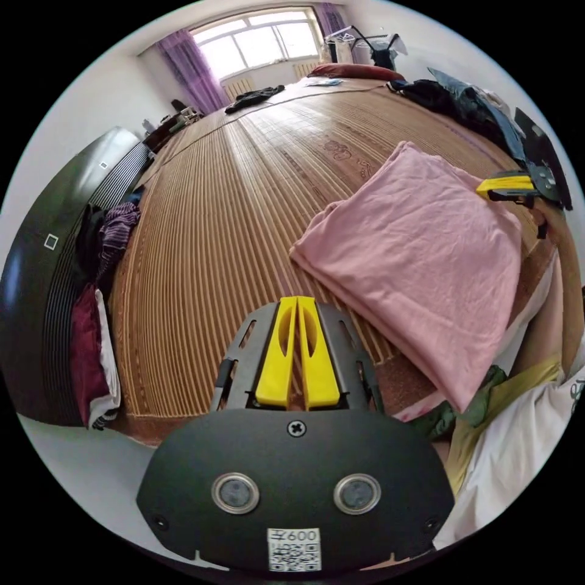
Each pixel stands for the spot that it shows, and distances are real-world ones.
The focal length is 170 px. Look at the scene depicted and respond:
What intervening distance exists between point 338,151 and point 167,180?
30.23 inches

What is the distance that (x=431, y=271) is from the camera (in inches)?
8.45

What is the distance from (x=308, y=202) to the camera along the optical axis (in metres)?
0.330

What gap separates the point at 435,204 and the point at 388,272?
0.640 ft

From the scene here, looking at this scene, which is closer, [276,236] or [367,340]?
[367,340]

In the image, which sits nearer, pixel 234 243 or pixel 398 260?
pixel 398 260

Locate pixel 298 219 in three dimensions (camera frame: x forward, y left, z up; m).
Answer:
(0.321, -0.005, 0.158)

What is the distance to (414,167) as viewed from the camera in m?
0.260

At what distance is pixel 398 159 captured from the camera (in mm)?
281

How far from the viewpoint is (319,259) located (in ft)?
0.900

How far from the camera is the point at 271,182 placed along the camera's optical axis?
0.378m

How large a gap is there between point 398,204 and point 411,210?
2.7 cm

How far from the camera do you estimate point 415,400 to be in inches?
7.53

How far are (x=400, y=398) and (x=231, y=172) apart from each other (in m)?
0.681

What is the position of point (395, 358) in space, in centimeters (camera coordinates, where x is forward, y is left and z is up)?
(21.3, -14.0, -8.4)

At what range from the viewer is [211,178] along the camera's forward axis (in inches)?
17.87

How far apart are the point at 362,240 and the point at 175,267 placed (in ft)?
1.341

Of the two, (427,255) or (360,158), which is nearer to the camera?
(427,255)

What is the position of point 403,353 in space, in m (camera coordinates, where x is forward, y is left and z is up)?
(0.210, -0.153, -0.077)

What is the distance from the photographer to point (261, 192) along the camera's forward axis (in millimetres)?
369

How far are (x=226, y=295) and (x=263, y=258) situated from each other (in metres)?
0.095
